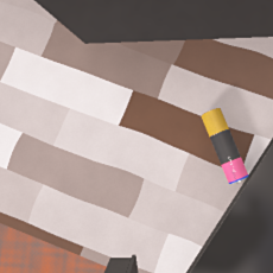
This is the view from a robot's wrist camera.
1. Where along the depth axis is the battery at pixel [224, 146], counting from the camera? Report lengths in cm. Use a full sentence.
The battery at pixel [224, 146] sits 18.5 centimetres from the camera.
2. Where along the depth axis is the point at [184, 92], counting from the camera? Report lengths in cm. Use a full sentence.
The point at [184, 92] sits 21.0 centimetres from the camera.
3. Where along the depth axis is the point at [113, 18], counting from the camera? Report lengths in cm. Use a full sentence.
The point at [113, 18] sits 19.0 centimetres from the camera.
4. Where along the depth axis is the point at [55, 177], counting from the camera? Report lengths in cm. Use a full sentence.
The point at [55, 177] sits 23.2 centimetres from the camera.
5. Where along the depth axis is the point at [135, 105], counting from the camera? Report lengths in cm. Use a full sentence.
The point at [135, 105] sits 22.0 centimetres from the camera.
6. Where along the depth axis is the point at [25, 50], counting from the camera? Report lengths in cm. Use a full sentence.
The point at [25, 50] sits 24.8 centimetres from the camera.
